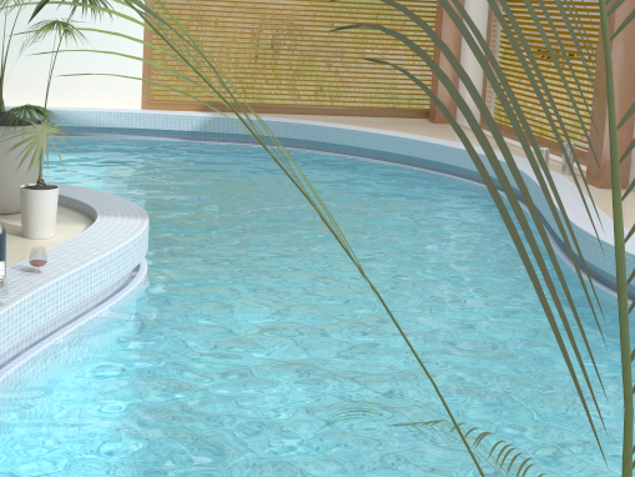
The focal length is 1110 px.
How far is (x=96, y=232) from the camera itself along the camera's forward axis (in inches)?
277

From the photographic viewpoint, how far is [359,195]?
1084 cm

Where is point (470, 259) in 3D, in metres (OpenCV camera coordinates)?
(1.16, 0.15, 8.43)

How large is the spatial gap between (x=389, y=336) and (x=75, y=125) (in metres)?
8.35

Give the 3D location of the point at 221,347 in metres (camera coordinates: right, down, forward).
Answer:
(-0.52, 0.58, 6.02)

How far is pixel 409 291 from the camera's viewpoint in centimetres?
740

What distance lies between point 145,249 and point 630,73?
5.24m

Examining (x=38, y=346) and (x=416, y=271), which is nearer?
(x=38, y=346)

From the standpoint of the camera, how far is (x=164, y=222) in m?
9.07

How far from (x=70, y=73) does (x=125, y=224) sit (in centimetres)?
756

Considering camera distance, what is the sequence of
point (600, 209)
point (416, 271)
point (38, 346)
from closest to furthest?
1. point (38, 346)
2. point (416, 271)
3. point (600, 209)

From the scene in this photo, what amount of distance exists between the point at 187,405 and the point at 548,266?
3.95 meters

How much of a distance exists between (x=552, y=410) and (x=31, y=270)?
2.84 meters

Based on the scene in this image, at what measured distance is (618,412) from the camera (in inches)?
213

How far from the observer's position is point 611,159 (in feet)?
3.65

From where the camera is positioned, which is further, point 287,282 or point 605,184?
point 605,184

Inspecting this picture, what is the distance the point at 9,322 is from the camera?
5384 millimetres

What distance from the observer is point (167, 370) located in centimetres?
563

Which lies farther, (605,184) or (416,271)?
(605,184)

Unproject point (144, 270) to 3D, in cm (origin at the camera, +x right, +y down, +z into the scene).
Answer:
(-117, 21, 750)

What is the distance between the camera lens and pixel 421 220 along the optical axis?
9784mm

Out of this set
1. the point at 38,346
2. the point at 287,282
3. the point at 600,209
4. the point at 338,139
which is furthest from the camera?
the point at 338,139

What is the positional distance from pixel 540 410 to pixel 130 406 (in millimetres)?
1943
